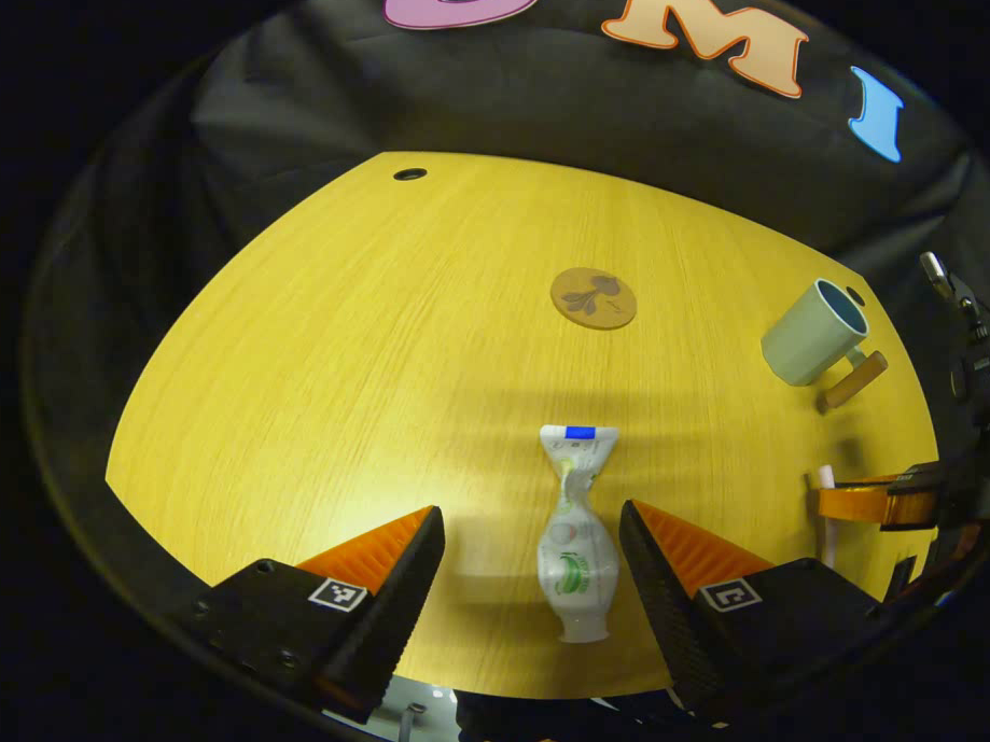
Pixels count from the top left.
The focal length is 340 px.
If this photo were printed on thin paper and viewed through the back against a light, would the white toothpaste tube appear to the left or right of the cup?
right
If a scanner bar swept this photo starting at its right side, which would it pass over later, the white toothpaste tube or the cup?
the white toothpaste tube
